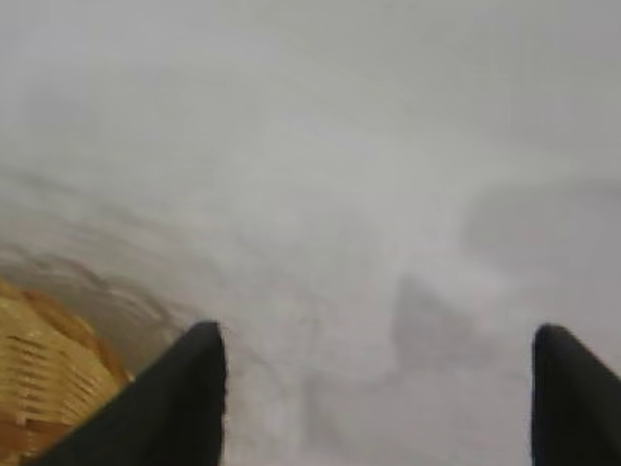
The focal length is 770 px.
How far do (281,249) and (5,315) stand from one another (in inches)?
3.53

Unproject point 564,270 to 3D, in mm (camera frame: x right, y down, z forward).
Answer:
(76, 11, 226)

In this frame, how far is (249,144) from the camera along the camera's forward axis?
0.27m

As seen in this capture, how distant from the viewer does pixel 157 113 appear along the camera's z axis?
0.29 metres

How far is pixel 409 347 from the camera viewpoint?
240 mm

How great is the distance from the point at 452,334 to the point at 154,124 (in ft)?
0.43

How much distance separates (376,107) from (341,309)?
2.67 inches

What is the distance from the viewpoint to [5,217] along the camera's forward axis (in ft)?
0.99

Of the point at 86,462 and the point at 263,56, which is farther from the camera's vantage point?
the point at 263,56

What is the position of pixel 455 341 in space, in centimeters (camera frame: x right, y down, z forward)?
(4.4, 3.3, 23.5)

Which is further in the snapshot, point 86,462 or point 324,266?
point 324,266

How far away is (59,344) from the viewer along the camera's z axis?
0.824ft

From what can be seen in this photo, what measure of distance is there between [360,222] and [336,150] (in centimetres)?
2.7

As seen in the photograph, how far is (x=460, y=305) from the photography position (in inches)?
9.29

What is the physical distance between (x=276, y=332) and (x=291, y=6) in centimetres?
11.5

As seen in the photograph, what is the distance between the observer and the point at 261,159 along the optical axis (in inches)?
10.56

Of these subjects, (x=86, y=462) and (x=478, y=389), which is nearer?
(x=86, y=462)

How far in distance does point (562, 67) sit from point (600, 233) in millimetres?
54

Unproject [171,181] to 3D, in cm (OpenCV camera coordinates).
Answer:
(-4.9, -1.8, 28.0)

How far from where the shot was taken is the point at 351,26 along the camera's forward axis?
0.869ft

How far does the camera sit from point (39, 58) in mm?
309
